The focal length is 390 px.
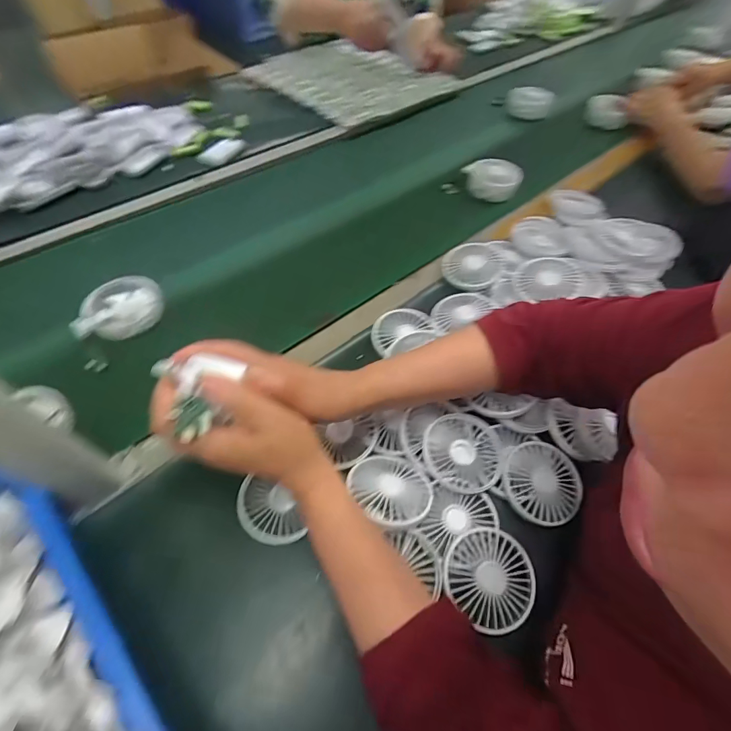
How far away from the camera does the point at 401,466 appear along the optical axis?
430 mm

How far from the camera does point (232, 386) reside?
0.905ft

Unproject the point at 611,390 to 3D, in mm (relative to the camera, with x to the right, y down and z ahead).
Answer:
(206, 21, 328)

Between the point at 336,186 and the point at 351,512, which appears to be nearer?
the point at 351,512

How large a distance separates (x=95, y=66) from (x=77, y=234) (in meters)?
1.123

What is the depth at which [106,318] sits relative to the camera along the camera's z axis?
52.3 cm

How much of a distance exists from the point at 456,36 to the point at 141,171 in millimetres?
1009

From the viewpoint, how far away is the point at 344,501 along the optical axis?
311 mm

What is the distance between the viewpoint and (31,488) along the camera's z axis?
13.44 inches

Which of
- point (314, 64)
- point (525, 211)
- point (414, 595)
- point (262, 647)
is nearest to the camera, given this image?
point (414, 595)

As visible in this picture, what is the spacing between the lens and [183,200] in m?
0.714

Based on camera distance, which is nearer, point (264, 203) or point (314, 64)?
point (264, 203)

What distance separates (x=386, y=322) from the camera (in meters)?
0.531

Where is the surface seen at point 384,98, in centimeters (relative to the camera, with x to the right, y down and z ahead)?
(4.5, -62.0, 90.9)

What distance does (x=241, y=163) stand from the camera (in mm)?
755

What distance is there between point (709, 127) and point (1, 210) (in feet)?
4.581

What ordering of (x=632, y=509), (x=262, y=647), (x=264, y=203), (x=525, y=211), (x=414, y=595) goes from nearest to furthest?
(x=632, y=509) < (x=414, y=595) < (x=262, y=647) < (x=525, y=211) < (x=264, y=203)

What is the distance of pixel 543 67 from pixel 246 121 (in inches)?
31.77

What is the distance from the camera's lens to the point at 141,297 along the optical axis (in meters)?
0.538

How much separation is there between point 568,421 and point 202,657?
0.431m

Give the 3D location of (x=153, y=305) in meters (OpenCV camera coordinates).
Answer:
(-0.290, -0.082, 0.535)

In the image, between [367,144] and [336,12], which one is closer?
[367,144]

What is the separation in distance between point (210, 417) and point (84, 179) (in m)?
0.681
